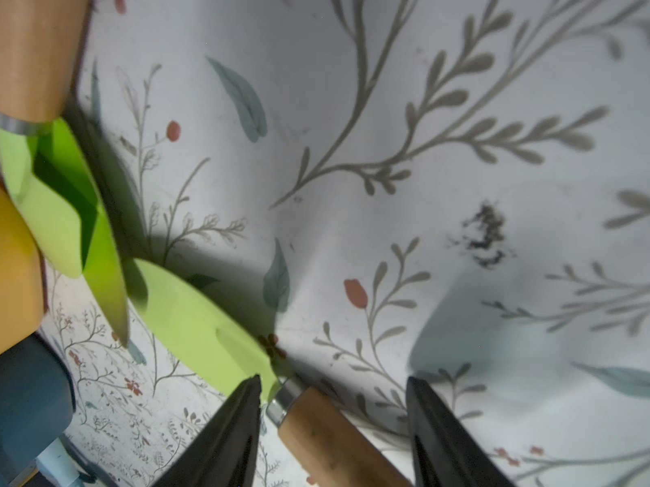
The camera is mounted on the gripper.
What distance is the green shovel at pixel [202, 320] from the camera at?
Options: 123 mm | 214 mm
123 mm
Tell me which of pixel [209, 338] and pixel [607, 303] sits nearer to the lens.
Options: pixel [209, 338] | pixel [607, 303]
pixel [607, 303]
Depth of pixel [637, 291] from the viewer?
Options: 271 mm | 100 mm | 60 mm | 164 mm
60 mm
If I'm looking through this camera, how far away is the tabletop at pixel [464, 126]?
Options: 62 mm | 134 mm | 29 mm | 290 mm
62 mm
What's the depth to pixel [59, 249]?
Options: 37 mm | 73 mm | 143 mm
143 mm
